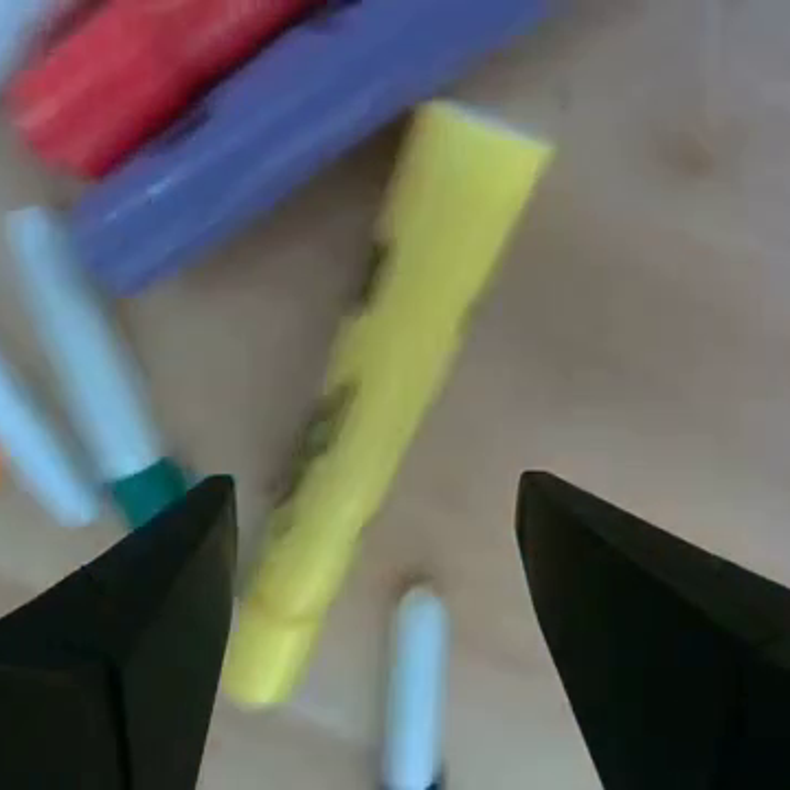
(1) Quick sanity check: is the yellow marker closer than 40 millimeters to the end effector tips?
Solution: Yes.
